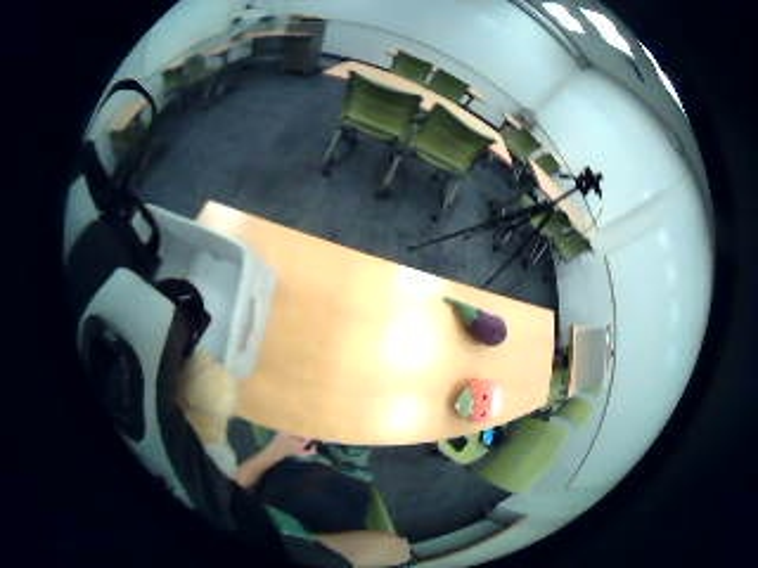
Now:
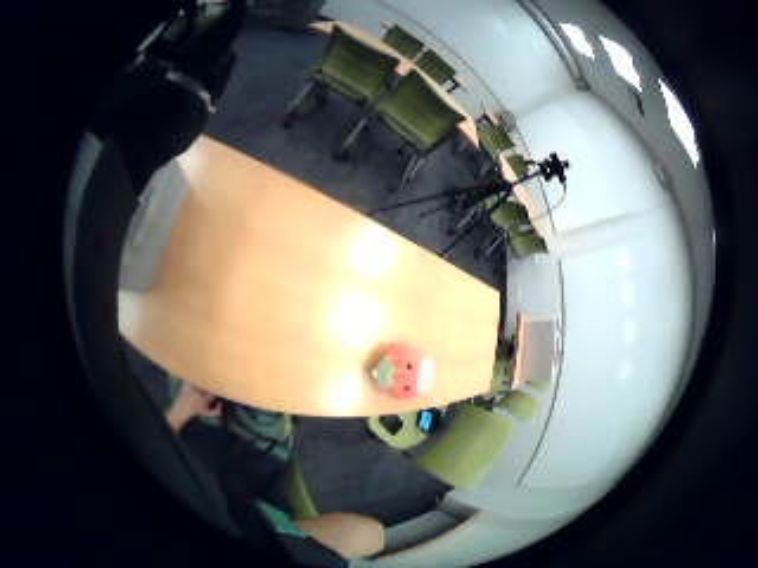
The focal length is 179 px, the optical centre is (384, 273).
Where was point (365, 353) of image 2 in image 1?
[447, 392]
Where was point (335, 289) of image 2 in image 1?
[419, 346]
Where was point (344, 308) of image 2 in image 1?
[428, 360]
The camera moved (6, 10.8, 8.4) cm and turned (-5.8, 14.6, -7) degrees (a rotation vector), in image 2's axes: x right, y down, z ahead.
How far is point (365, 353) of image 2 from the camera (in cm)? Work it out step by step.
Same point in image 1: (447, 392)
Lens distortion: too large to triangulate
Depth: about 37.4 cm
